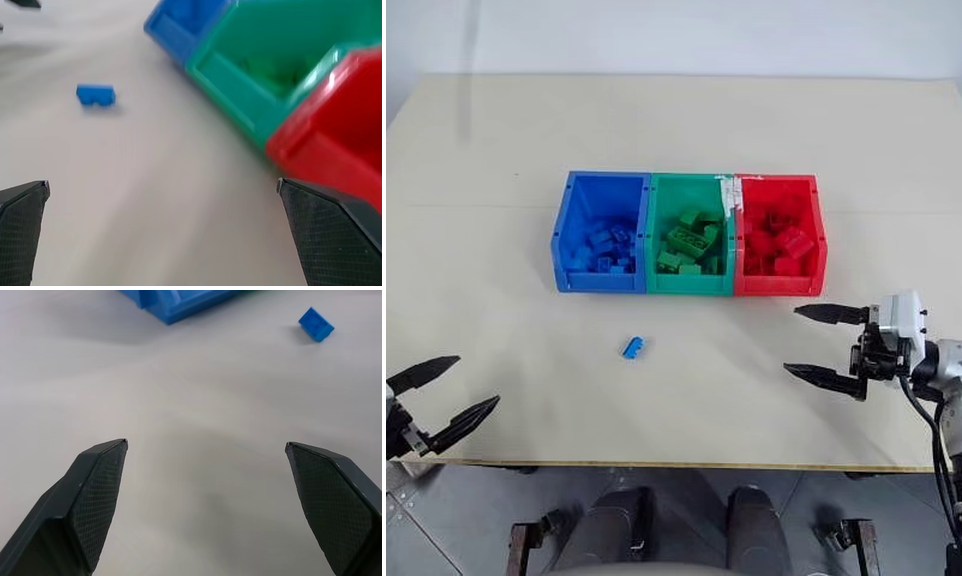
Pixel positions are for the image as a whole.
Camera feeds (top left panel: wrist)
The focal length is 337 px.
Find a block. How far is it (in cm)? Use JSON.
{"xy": [95, 94], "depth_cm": 27.9}
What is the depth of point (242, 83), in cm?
22.4
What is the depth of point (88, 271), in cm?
16.2
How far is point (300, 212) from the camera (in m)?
0.090
